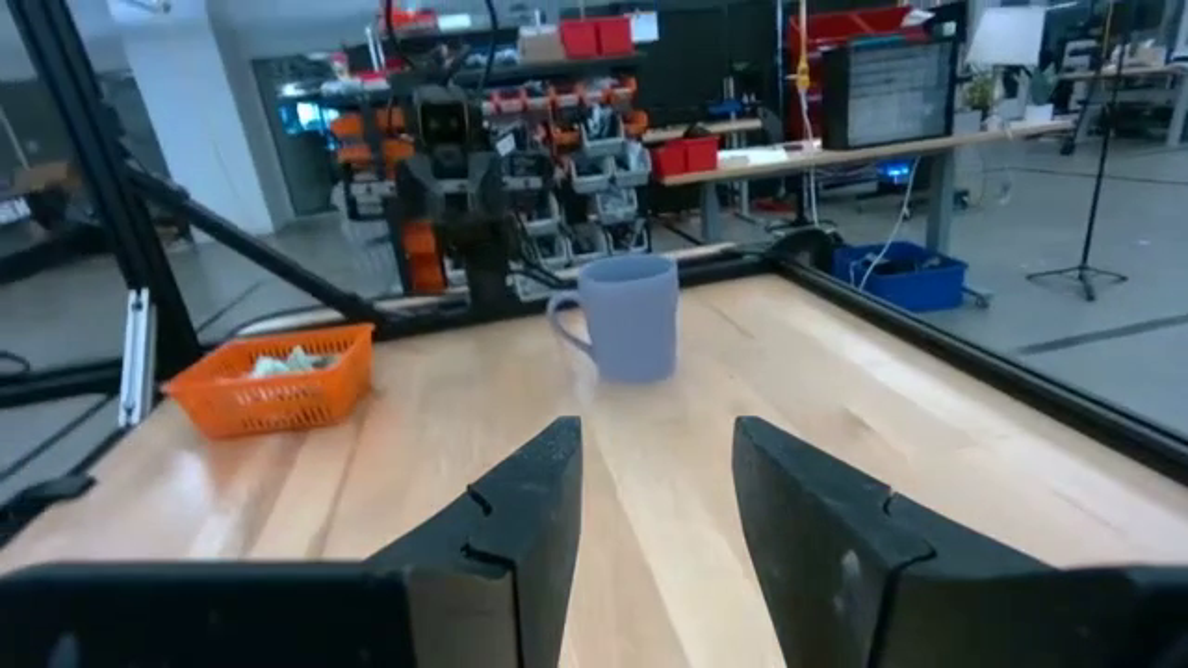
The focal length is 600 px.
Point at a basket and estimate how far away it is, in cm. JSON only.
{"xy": [236, 405], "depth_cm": 51.2}
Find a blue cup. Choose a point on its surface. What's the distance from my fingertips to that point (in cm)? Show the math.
Where the fingertips would meet: at (655, 440), depth ≈ 10.9 cm
Blue cup: at (628, 288), depth ≈ 48.8 cm
Ahead = object depth − fingertip depth = 48.8 − 10.9 = 37.9 cm
Right of the fingertips ≈ 1.5 cm
Down from the fingertips ≈ -5.9 cm
Total distance = √(ahead² + right² + down²) = √(37.9² + 1.5² + (-5.9)²) = 38.4 cm
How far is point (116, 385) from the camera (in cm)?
67.1
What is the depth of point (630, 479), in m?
0.403
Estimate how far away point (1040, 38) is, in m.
2.320
